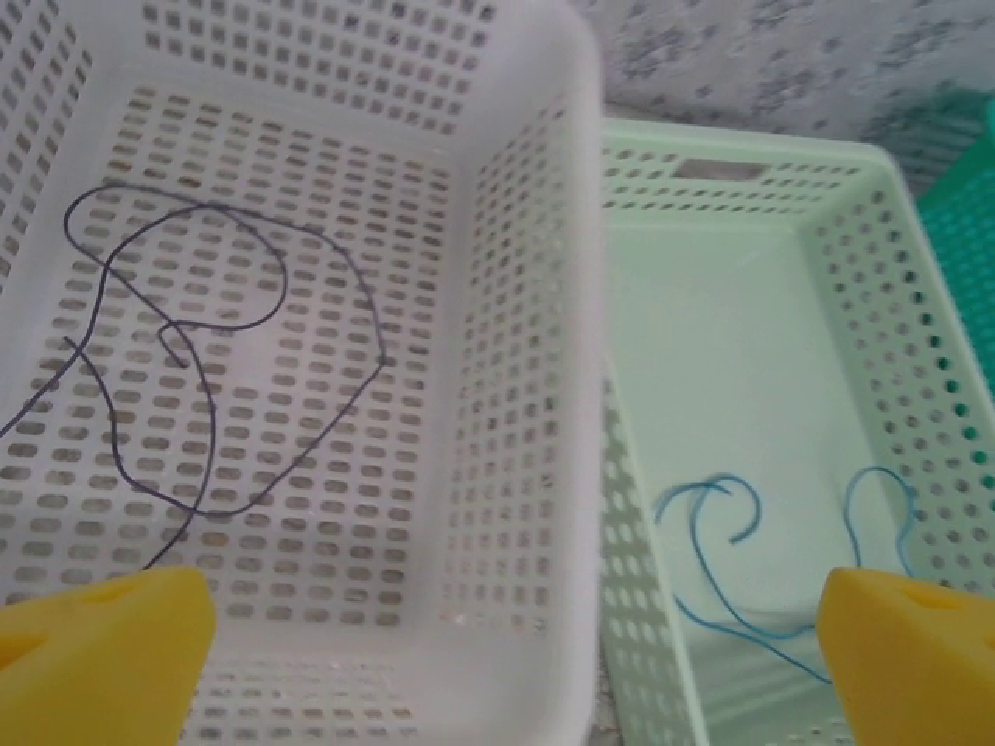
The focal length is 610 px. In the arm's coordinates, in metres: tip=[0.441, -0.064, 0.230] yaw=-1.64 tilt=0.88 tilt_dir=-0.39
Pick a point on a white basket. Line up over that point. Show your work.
White basket: at (406, 597)
Going straight down, the gripper lands at: (355, 608)
Offset right in the picture ≈ 0.023 m
Offset up in the picture ≈ 0.006 m
Picture right, in the arm's axes = (cos(yaw), sin(yaw)) = (cos(-1.64), sin(-1.64)) = (-0.069, -0.998)
Picture up, in the arm's axes = (-sin(yaw), cos(yaw)) = (0.998, -0.069)
Move = offset right × picture right + offset up × picture up = 0.023 × (-0.069, -0.998) + 0.006 × (0.998, -0.069) = (0.004, -0.023) m
New position = tip + move = (0.441, -0.064) + (0.004, -0.023) = (0.445, -0.087) m
Distance to move = √(0.004² + (-0.023)²) = 0.023 m
Lined up already (within 0.02 m)? 0.023 ≥ 0.02, so no
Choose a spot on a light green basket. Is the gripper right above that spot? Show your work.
Light green basket: at (793, 353)
Going straight down, the gripper lands at: (355, 608)
Offset right in the picture ≈ 0.284 m
Offset up in the picture ≈ 0.165 m
Picture right, in the arm's axes = (cos(yaw), sin(yaw)) = (cos(-1.64), sin(-1.64)) = (-0.069, -0.998)
Picture up, in the arm's axes = (-sin(yaw), cos(yaw)) = (0.998, -0.069)
Move = offset right × picture right + offset up × picture up = 0.284 × (-0.069, -0.998) + 0.165 × (0.998, -0.069) = (0.145, -0.295) m
New position = tip + move = (0.441, -0.064) + (0.145, -0.295) = (0.586, -0.359) m
Distance to move = √(0.145² + (-0.295)²) = 0.329 m
Lined up (within 0.02 m)? 0.329 ≥ 0.02, so no
